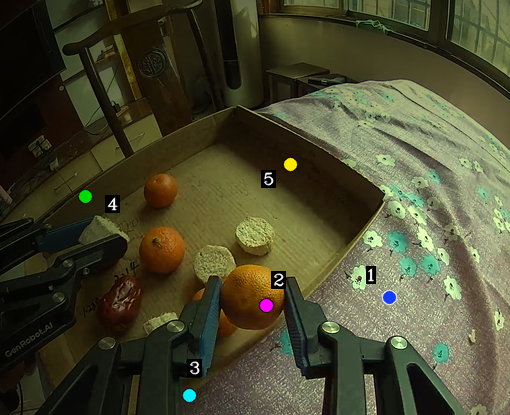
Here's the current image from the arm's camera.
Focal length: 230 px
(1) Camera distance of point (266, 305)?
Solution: Depth: 9.7 cm.
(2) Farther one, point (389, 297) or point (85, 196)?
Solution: I think point (85, 196).
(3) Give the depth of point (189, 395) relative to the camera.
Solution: Point (189, 395) sits about 11.7 cm away.
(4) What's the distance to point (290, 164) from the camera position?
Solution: Roughly 24.1 cm from the viewpoint.
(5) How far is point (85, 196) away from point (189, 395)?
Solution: ~21.0 cm
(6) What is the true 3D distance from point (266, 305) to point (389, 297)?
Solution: I'd say 12.2 cm.
